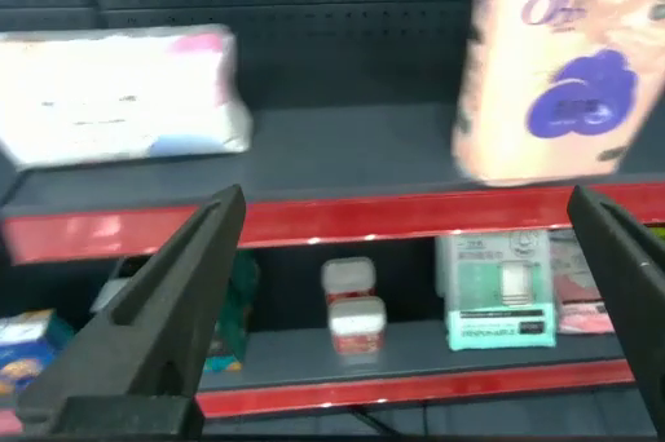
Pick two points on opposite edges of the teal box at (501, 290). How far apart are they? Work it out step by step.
Physical size ≈ 18.3 cm
Endpoints: (442, 295), (552, 287)
Size in the image = √((552 − 442)² + (295 − 287)²) = 110 px
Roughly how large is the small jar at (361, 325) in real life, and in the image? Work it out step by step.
Physical size ≈ 8.1 cm
Endpoints: (330, 328), (385, 324)
Size in the image = √((385 − 330)² + (328 − 324)²) = 55 px
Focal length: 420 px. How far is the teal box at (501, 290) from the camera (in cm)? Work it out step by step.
Depth = focal length × physical size ÷ size in the image = 420 × 18.3 ÷ 110 = 69.9 cm
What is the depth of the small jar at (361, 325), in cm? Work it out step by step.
Depth = focal length × physical size ÷ size in the image = 420 × 8.1 ÷ 55 = 61.9 cm
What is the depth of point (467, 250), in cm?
68.6
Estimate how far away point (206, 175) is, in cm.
37.2
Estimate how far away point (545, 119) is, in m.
0.32
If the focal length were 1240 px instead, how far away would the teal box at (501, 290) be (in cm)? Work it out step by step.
Depth = focal length × physical size ÷ size in the image = 1240 × 18.3 ÷ 110 = 206.3 cm
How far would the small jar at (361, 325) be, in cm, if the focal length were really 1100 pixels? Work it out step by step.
Depth = focal length × physical size ÷ size in the image = 1100 × 8.1 ÷ 55 = 162.0 cm
